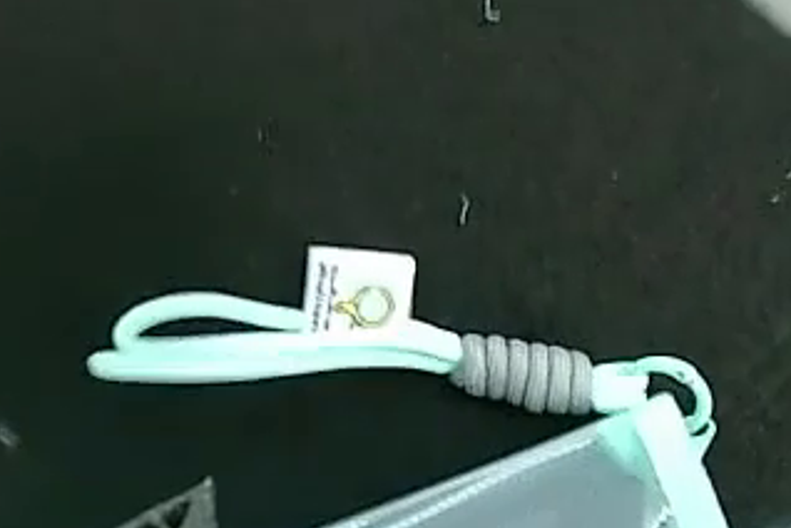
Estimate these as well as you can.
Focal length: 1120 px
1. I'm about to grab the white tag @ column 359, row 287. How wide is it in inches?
1.2 inches
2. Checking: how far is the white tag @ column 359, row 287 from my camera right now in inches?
12.4 inches
